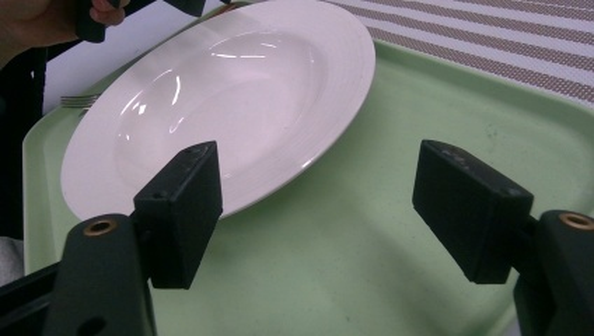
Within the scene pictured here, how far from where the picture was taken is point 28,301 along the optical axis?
62 millimetres

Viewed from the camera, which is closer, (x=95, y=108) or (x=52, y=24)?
(x=95, y=108)

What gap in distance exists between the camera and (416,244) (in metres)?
0.133

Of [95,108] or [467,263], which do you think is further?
[95,108]

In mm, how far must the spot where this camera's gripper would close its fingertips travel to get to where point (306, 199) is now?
54

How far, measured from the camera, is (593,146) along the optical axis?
0.134 meters

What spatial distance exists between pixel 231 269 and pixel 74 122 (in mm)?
256

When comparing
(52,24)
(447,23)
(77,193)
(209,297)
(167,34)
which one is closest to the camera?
(209,297)

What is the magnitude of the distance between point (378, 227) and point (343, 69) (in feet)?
0.297

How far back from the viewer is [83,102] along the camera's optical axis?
1.022 ft

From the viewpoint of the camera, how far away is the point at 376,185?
15.8 centimetres

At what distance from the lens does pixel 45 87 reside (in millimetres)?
392

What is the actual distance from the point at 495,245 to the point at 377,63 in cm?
17.4

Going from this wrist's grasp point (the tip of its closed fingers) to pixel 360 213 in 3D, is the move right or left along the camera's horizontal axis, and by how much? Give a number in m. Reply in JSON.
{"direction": "right", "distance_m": 0.023}

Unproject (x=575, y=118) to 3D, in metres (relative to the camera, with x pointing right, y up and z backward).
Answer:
(0.129, 0.023, -0.140)

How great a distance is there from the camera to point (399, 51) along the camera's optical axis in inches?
8.09

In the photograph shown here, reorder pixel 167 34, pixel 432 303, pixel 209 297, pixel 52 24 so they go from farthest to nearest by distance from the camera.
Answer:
pixel 167 34, pixel 52 24, pixel 209 297, pixel 432 303

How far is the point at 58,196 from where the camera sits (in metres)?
0.233

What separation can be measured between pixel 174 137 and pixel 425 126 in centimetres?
18.0

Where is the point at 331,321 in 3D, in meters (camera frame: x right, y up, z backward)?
(0.014, -0.063, -0.124)

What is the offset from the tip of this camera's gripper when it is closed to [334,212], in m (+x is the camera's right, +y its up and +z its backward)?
(0.010, -0.016, -0.043)

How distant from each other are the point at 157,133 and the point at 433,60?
0.665 ft

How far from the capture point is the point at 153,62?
10.03 inches

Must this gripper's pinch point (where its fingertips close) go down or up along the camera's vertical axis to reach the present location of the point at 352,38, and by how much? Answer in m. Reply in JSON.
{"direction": "up", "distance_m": 0.086}

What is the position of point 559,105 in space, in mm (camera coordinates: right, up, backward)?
(126, 30, -144)

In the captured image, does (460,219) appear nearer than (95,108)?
Yes

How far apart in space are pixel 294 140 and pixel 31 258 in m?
0.177
